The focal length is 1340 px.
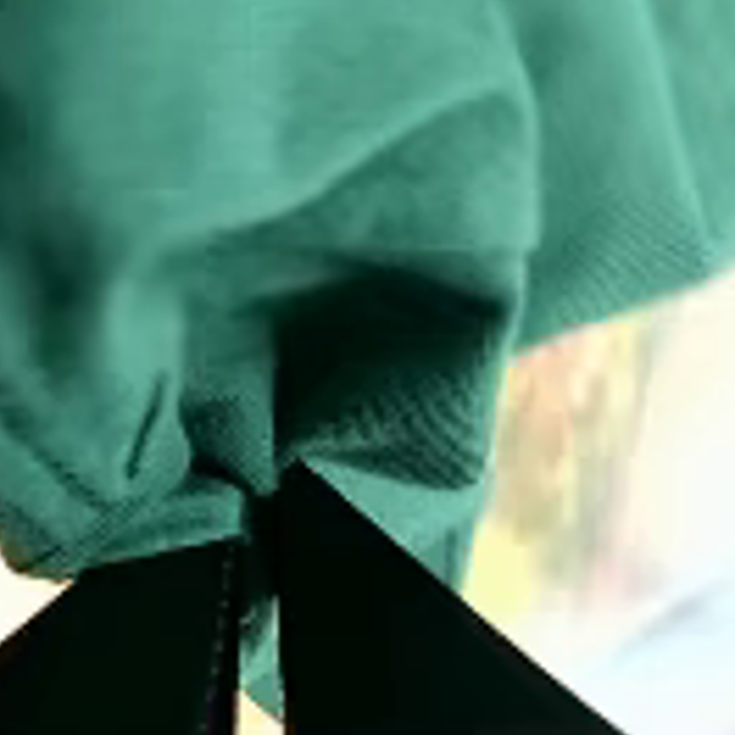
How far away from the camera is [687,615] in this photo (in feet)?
1.799

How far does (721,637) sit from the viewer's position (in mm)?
573

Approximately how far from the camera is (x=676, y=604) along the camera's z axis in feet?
1.755

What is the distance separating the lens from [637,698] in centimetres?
53.2
